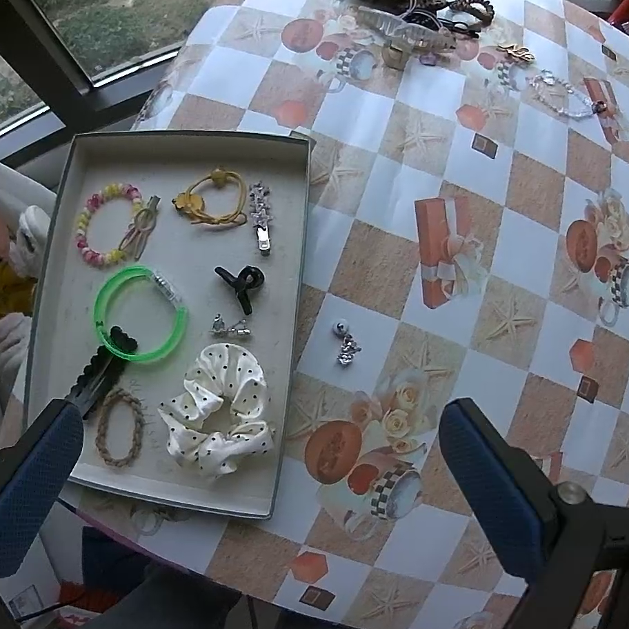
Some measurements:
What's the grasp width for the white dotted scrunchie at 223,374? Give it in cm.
I'd say 7.6 centimetres.
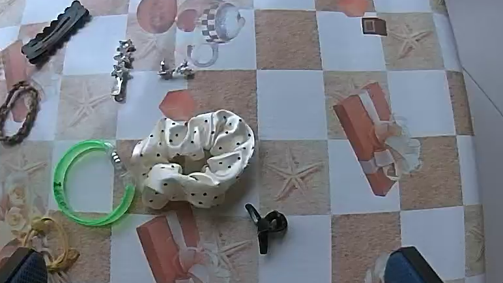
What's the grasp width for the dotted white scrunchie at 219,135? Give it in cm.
I'd say 9.9 centimetres.
